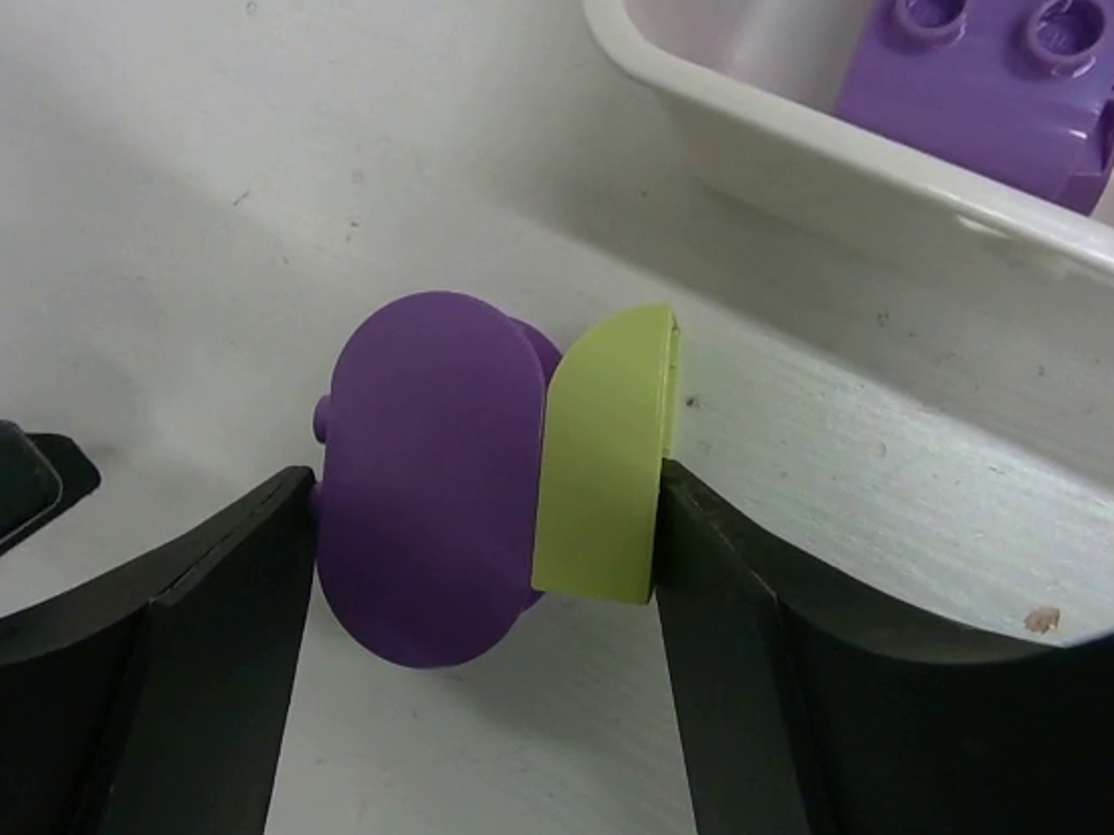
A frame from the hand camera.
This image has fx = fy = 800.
> Perspective aside, which is larger in reality, the yellow-green block located at x=610, y=414 or the purple lego located at x=430, y=418? Return JSON.
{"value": "purple lego"}
> In terms of the image's left and right, which way does the yellow-green block located at x=610, y=414 go to reach the purple lego located at x=430, y=418? Return JSON.
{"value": "left"}
